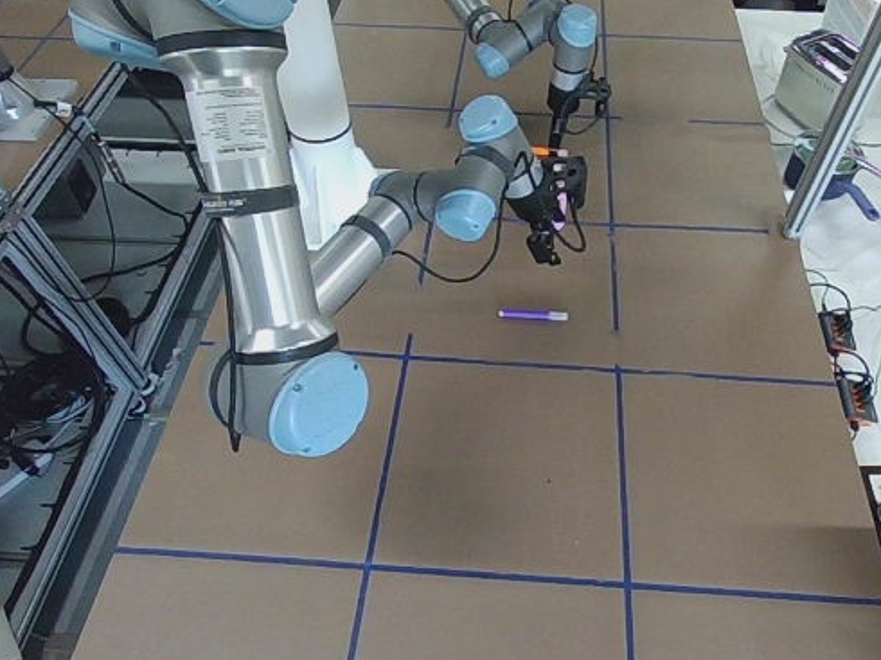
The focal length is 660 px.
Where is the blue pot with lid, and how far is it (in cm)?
(842, 184), 160.5 cm
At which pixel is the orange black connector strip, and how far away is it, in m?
(856, 391), 1.288 m
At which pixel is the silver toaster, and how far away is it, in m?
(813, 69), 1.739 m
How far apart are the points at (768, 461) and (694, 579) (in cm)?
26.1
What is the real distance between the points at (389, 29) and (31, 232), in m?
1.117
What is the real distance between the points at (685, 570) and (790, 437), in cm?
32.3
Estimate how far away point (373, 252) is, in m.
0.932
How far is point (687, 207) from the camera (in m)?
1.502
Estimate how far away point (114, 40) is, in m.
0.639
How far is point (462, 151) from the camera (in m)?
0.931
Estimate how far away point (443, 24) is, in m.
1.950
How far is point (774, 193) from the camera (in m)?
1.522
